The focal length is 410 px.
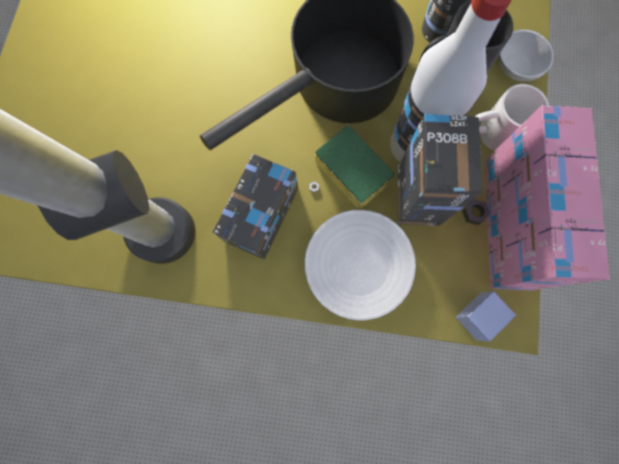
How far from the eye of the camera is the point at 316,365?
1.335 metres

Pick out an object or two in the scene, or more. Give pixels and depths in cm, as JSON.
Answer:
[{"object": "nut", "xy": [480, 207], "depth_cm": 58.5}, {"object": "block", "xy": [485, 316], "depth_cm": 51.4}, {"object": "pot", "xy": [339, 60], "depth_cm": 64.8}, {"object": "box", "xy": [546, 203], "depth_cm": 42.8}]

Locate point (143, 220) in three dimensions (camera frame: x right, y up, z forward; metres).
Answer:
(-0.188, 0.013, 0.475)

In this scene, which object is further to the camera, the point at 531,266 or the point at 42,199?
the point at 531,266

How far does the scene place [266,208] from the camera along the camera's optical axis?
1.734 feet

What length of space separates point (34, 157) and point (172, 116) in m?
0.372

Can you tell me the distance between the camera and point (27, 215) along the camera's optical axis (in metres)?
0.612

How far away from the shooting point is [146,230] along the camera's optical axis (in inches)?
19.51

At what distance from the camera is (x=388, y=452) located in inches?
50.06

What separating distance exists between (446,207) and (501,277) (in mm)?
134

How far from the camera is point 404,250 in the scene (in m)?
0.566

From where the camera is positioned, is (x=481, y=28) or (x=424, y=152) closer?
(x=481, y=28)

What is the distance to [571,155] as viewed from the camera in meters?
0.433

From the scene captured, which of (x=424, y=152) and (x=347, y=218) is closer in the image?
(x=424, y=152)

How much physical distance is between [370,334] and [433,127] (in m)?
1.017

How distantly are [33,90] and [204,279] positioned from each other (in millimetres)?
402

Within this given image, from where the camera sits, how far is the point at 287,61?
654mm

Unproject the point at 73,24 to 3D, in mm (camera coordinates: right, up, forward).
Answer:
(-377, 333, 678)
